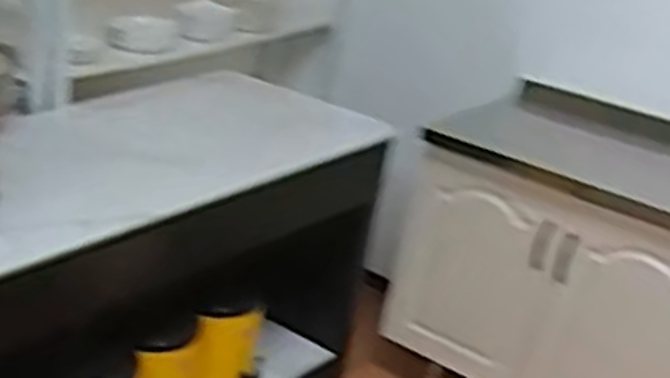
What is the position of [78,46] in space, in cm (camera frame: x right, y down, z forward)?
(-63.4, -35.6, 237.7)

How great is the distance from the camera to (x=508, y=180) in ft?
8.38

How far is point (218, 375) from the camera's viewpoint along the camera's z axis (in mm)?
2215

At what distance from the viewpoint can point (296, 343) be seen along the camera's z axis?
242.2cm

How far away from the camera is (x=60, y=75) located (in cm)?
235.3

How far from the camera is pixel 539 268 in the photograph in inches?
99.68

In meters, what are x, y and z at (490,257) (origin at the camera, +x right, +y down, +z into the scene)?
(0.384, 0.180, 2.585)

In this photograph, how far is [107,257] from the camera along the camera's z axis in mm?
1726

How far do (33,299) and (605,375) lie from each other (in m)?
1.47

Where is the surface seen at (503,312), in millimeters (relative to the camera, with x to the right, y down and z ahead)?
(418, 320, 2576)

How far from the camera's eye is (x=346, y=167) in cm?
246.1

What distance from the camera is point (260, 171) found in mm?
2526

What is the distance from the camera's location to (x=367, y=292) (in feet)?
9.12

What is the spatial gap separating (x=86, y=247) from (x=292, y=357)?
0.89 meters
